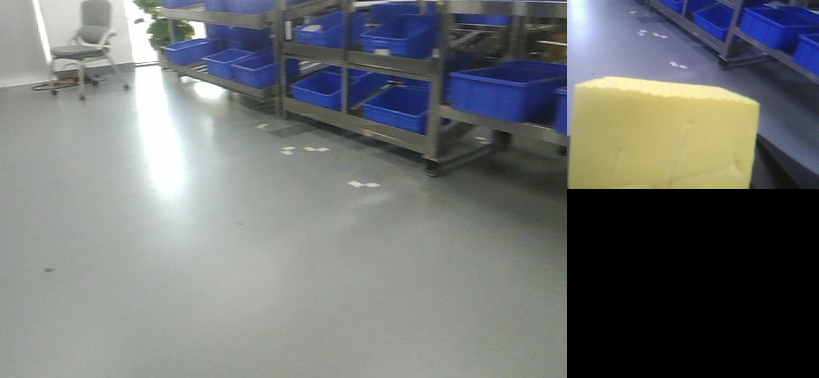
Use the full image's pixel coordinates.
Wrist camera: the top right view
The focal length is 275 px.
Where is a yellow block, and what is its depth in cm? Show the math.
Pixel: (665, 150)
Edges: (570, 146), (753, 161)
Span in pixels = sqrt((753 - 570)^2 + (161 - 146)^2) = 184 px
True span ≈ 5.8 cm
Depth = focal length * true span / span in pixels = 275 * 5.8 / 184 = 8.7 cm
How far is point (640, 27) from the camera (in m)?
2.83
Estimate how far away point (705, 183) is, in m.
0.09
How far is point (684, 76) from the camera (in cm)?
213.4
